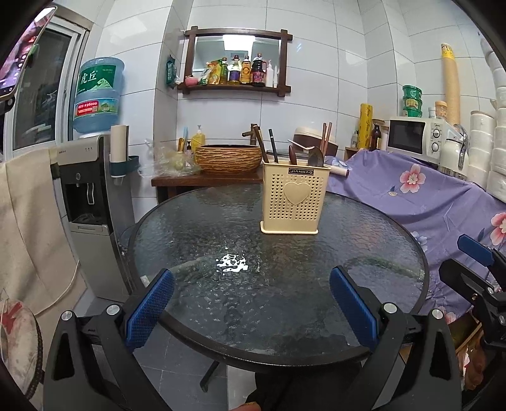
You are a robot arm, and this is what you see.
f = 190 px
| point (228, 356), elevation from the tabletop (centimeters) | 0.0 |
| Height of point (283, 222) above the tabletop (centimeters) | 3.0 |
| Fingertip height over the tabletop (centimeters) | 12.6 |
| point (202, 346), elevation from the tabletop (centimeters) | 0.0 |
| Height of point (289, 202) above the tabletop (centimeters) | 7.7 |
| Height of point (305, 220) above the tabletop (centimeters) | 3.7 |
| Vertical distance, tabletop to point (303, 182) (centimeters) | 12.3 |
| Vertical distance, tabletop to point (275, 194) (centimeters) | 9.4 |
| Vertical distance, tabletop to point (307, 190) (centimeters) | 10.6 |
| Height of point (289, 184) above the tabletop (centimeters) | 11.7 |
